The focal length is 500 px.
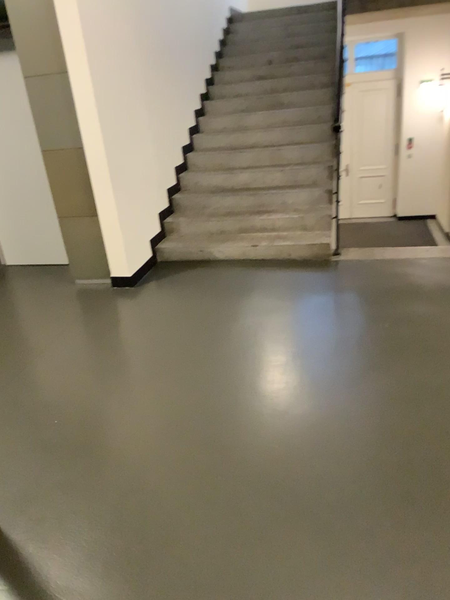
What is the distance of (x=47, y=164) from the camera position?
383 centimetres

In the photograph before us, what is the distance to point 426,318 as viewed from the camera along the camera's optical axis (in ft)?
9.77

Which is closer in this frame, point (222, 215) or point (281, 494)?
point (281, 494)

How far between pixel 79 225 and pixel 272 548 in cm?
293

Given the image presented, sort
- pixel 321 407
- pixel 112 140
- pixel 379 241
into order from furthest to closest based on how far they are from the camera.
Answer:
pixel 379 241 > pixel 112 140 > pixel 321 407

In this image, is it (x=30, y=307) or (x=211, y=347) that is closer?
(x=211, y=347)

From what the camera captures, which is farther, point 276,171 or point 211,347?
point 276,171

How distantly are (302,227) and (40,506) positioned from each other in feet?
10.1

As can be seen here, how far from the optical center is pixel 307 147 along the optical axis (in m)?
4.92

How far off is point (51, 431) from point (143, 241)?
2.03 m

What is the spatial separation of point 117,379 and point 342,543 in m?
1.47

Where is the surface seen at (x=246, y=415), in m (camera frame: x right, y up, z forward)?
(0.10, -0.57, 2.33)

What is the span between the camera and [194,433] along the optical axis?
224 cm

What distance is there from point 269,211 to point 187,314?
1600mm

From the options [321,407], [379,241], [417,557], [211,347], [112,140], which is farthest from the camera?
[379,241]

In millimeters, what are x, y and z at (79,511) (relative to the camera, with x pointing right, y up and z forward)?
(-548, -826, 1882)

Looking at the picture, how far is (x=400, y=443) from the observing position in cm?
205

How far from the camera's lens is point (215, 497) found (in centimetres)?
189

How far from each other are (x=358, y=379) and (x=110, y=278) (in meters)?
2.24

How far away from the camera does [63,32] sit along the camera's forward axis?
10.4ft

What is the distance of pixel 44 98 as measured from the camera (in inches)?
141

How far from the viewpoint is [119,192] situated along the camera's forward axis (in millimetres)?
3779

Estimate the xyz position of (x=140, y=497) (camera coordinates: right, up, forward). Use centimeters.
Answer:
(-32, -79, 192)
